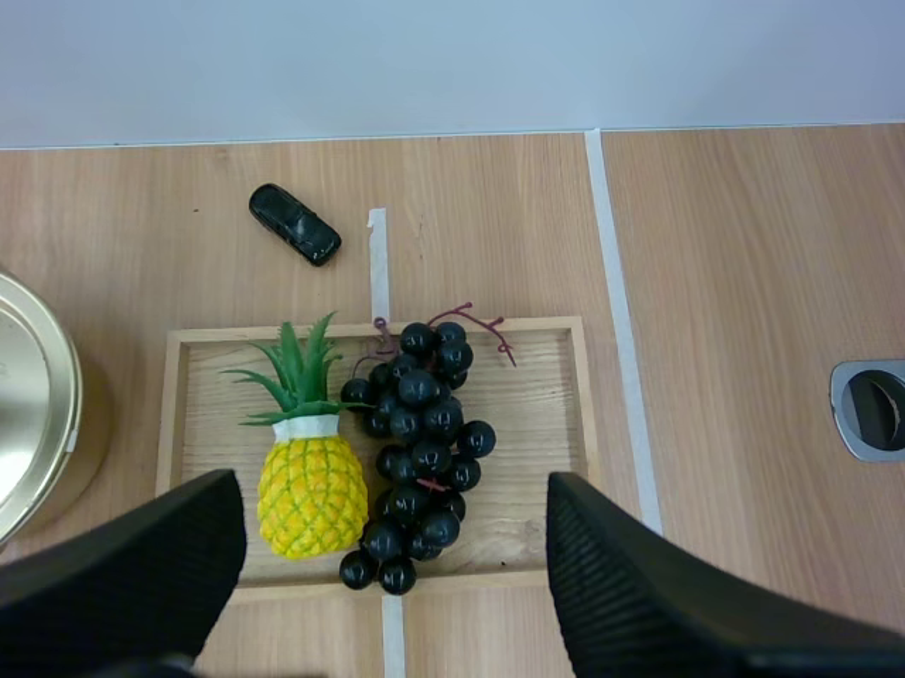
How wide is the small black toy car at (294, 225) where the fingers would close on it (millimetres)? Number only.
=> 27
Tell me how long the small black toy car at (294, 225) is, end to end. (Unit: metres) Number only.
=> 0.068
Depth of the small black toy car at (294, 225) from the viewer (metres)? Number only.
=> 0.364
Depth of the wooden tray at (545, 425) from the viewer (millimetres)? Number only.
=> 350
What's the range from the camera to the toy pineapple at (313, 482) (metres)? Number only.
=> 0.281
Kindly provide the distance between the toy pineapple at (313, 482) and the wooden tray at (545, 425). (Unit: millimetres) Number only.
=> 148
